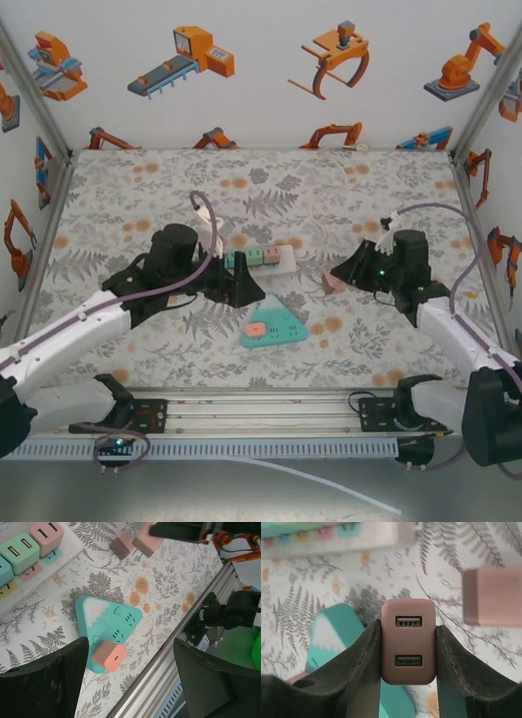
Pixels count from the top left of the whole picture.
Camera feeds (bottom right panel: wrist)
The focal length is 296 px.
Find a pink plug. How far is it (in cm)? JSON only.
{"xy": [408, 661], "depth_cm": 13.5}
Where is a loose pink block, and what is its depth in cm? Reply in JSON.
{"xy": [500, 597], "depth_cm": 19.4}
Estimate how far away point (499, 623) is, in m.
0.196
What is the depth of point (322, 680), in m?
0.076
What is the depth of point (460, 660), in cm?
9.5
